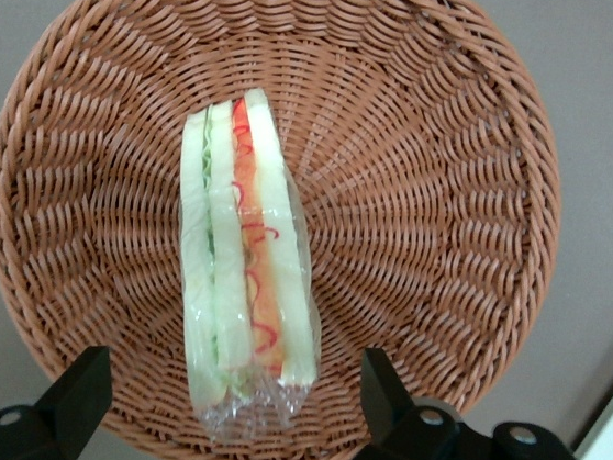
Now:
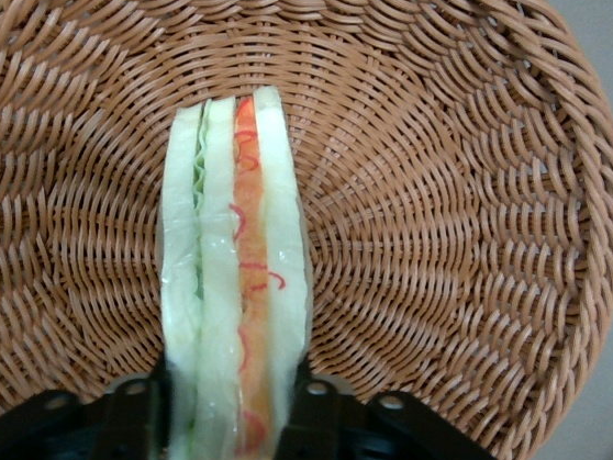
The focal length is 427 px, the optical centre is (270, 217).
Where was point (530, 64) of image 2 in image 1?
[460, 45]
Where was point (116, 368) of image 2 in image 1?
[160, 338]
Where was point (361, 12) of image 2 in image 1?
[325, 20]
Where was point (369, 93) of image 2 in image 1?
[340, 84]
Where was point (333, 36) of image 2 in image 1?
[305, 41]
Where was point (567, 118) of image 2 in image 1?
[496, 83]
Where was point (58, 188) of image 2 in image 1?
[97, 192]
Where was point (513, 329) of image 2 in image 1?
[485, 265]
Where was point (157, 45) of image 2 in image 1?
[164, 67]
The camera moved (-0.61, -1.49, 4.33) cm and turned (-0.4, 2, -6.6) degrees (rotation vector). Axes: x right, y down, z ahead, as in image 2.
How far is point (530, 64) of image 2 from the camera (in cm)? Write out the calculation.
Same point in image 1: (460, 45)
Lens distortion: small
Without the rotation = (460, 45) rotated by (0.4, -2, 6.6) degrees = (461, 66)
Shift in x = 461 - 530 = -69 px
Pixels from centre = 461 - 270 = 191 px
Depth = (focal length × move right - pixels from centre × move ahead) / shift = (427 × (-0.61) - 191 × 4.33) / (-69) = (-260.47 - 827.03) / (-69) = -1087.5 / (-69) = 15.8 cm
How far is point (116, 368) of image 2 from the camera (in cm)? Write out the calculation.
Same point in image 1: (160, 338)
Lens distortion: small
Without the rotation = (160, 338) rotated by (0.4, -2, 6.6) degrees = (131, 322)
Shift in y = 322 - 368 = -46 px
Pixels from centre = 322 - 217 = 105 px
Depth = (focal length × move down - pixels from centre × move ahead) / shift = (427 × (-1.49) - 105 × 4.33) / (-46) = (-636.23 - 454.65) / (-46) = -1090.88 / (-46) = 23.7 cm
